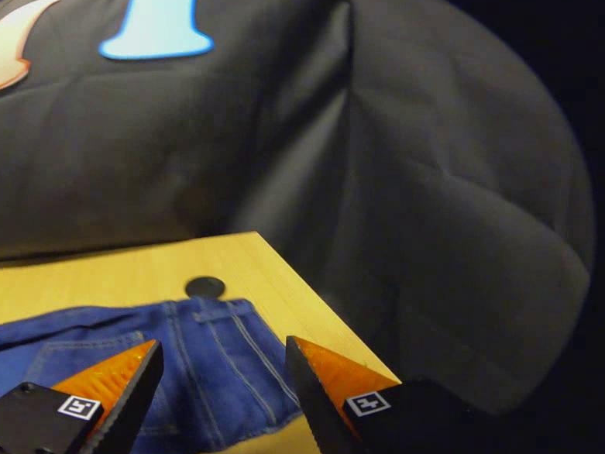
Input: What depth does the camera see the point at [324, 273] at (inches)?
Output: 27.8
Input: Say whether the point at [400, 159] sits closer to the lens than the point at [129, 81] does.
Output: Nope
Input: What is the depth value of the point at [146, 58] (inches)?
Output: 7.4
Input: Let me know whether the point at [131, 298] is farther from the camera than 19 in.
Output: Nope
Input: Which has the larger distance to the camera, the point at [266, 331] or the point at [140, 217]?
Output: point at [140, 217]
